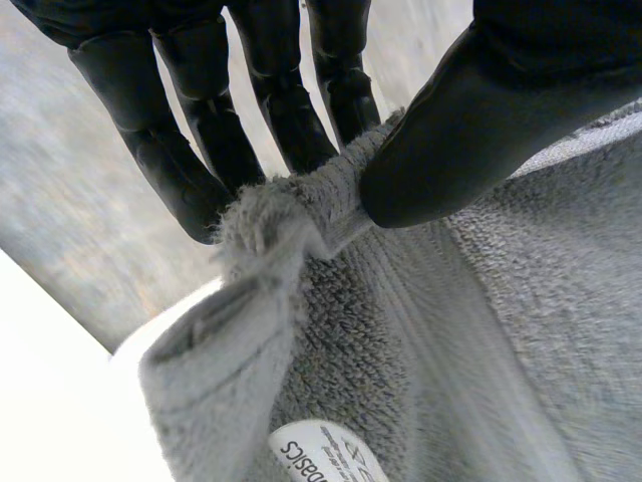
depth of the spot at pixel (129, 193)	55.2cm.
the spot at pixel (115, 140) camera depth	52.6cm.
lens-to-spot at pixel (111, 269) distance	57.7cm.
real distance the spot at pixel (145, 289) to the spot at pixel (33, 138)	25.0cm.
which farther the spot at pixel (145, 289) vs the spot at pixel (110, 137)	The spot at pixel (145, 289).
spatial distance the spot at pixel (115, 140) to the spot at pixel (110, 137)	0.7cm.
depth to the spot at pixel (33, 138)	49.6cm.
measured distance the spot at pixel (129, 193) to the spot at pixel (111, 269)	11.9cm.
